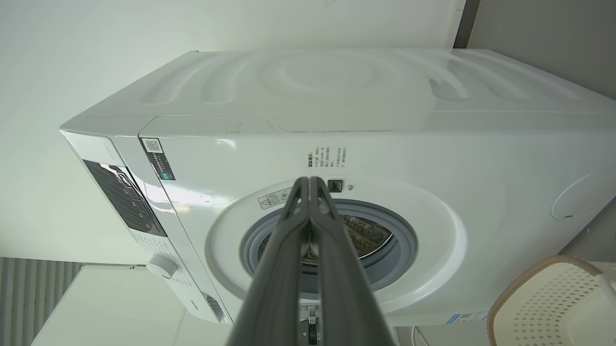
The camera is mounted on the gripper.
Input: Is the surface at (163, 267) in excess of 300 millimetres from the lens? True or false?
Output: true
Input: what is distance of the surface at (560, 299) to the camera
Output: 419 millimetres
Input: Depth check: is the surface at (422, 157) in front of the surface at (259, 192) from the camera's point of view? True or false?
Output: true
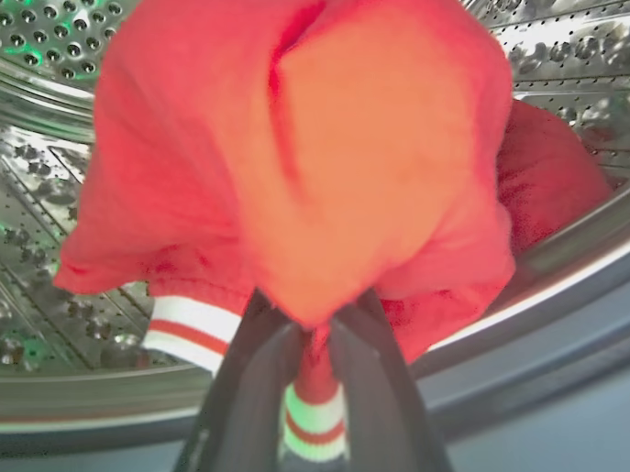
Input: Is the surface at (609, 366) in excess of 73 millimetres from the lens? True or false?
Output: true
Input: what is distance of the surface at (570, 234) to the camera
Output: 179 millimetres
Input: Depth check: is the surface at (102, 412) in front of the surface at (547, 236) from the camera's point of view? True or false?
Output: true
